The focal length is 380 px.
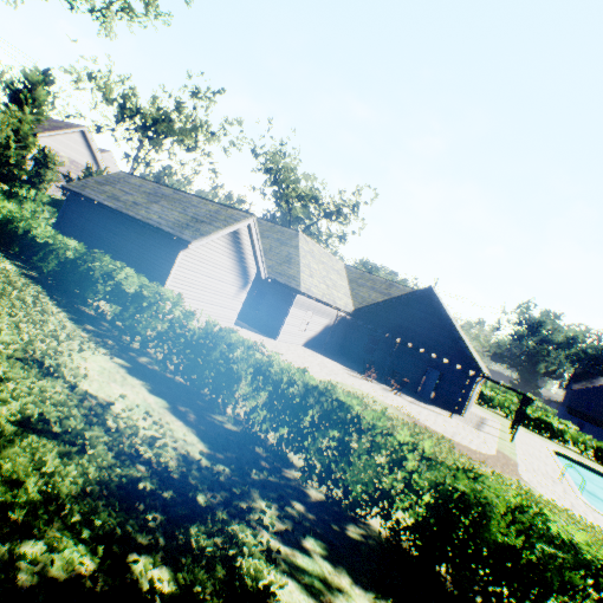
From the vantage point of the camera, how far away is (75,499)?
3866 mm

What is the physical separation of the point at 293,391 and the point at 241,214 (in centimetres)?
1081

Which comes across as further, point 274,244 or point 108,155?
point 108,155

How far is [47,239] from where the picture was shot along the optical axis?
13.9 m

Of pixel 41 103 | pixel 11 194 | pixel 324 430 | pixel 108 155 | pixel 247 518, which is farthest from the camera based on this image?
pixel 108 155

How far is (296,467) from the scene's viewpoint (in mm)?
8293

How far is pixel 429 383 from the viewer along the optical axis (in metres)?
28.5

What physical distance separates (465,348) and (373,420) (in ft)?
73.3

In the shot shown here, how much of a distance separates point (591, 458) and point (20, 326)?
160 feet

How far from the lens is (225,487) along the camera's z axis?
6.11 m

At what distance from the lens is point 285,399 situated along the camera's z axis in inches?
311

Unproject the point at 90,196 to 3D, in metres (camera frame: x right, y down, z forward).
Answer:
(-10.83, -5.39, 18.29)

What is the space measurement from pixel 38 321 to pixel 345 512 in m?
7.82

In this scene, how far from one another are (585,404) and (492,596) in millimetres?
78642

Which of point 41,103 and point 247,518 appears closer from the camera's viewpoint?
point 247,518

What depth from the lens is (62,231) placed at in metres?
19.3

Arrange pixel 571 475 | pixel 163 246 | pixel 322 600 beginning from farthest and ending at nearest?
pixel 571 475
pixel 163 246
pixel 322 600

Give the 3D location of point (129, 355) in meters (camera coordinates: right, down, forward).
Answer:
(-4.52, 1.38, 9.72)

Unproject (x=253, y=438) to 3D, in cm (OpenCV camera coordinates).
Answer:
(-110, 302, 868)

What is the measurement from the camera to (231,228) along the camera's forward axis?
52.3 ft

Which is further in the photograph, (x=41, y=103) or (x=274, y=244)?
(x=41, y=103)

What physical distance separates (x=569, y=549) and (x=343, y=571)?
124 inches

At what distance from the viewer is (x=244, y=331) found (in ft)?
71.6
